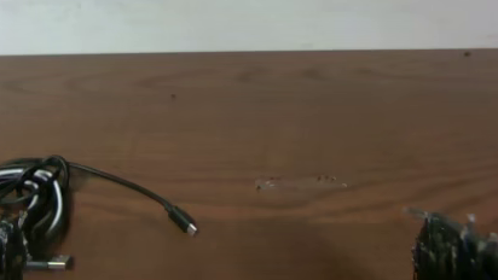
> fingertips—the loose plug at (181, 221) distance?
around 22.4 cm
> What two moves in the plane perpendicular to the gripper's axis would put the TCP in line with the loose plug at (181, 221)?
left by 2.6 cm / down by 13.8 cm
